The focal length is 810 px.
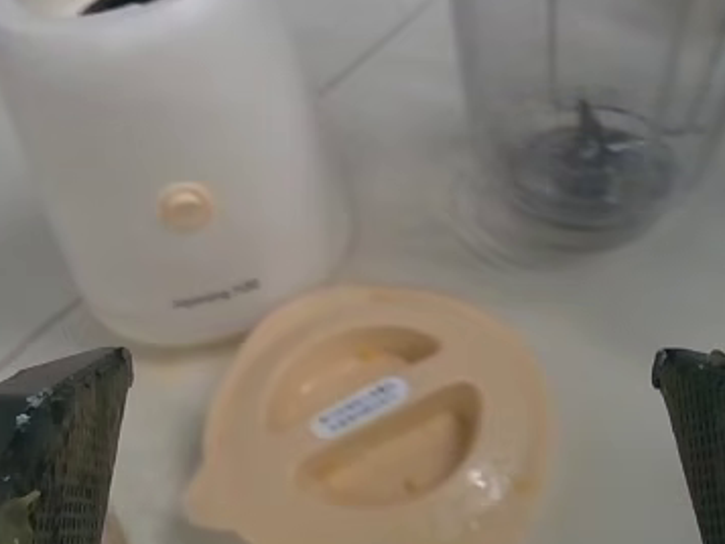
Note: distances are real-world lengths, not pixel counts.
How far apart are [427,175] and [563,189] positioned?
0.086 meters

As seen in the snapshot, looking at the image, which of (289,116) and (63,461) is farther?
(289,116)

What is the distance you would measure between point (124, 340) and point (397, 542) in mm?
167

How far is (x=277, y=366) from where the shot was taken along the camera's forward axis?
0.305 m

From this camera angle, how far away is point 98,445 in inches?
3.34

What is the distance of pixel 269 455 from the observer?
10.71 inches

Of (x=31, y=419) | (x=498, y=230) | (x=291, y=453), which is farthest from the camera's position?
(x=498, y=230)

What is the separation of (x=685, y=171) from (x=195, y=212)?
200 millimetres

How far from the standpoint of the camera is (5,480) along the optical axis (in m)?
0.060

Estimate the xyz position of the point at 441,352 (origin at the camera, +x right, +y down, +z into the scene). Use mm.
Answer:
(29, 30, 302)

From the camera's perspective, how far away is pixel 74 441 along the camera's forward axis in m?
0.076

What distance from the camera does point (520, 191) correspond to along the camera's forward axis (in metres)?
0.354

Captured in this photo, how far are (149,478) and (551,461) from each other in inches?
5.82

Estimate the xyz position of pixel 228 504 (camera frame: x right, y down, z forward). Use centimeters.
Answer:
(-4.5, 7.8, 26.4)

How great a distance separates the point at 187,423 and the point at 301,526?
0.081 metres

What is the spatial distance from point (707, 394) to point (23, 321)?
0.346m

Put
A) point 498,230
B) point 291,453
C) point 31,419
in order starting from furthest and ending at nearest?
point 498,230 > point 291,453 > point 31,419

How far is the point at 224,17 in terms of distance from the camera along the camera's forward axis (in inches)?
10.97

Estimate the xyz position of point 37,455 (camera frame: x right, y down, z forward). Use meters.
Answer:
(-0.028, 0.016, 0.066)

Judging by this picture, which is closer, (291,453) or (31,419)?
(31,419)

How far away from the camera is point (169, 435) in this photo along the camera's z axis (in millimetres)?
312

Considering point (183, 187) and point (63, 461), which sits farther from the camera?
point (183, 187)

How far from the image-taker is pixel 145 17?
26.7 centimetres
